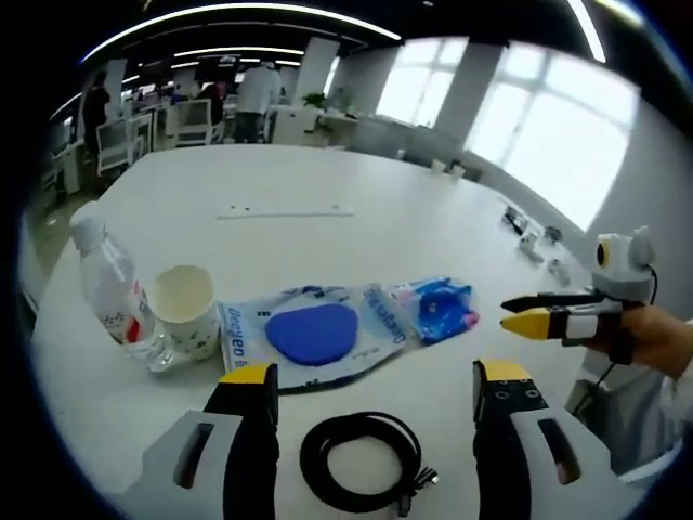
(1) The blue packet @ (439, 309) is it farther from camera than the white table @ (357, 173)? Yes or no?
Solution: No.
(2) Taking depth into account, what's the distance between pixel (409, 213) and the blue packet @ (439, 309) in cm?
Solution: 33.9 centimeters.
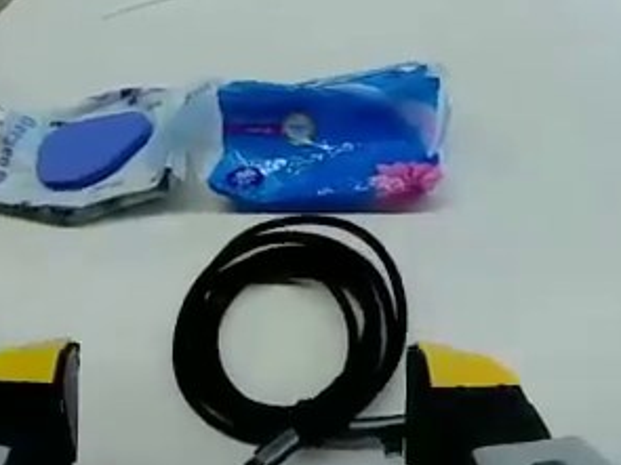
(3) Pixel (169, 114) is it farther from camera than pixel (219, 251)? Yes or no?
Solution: Yes.
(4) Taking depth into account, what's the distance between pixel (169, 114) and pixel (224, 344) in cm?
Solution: 18.1 centimeters.
